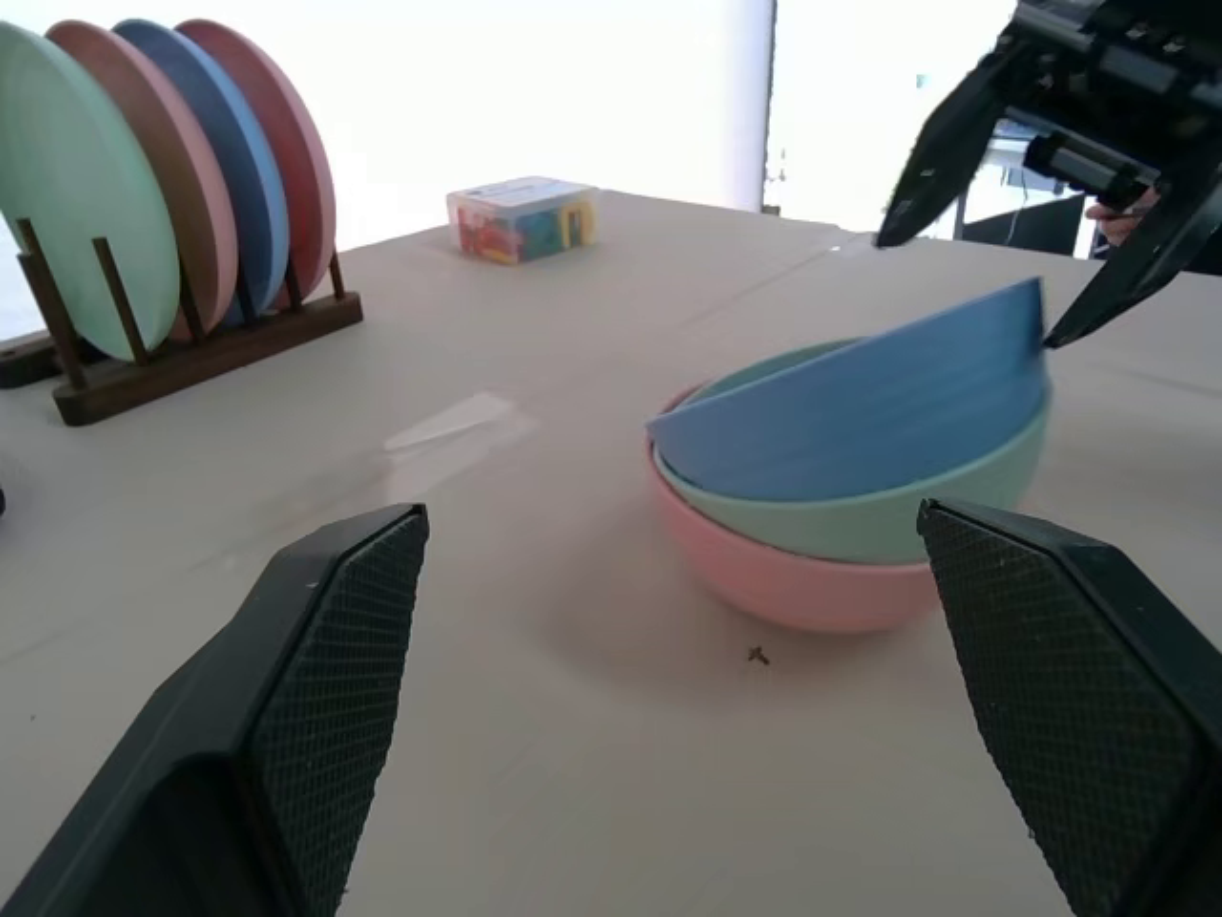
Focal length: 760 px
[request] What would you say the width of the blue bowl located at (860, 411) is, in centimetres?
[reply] 4.3
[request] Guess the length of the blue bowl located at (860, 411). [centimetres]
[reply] 11.7
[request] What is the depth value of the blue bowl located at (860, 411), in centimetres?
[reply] 21.3
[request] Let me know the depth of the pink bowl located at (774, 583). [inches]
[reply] 9.6
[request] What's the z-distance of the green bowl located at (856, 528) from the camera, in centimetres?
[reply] 22.3
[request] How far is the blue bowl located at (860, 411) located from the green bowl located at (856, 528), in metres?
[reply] 0.035
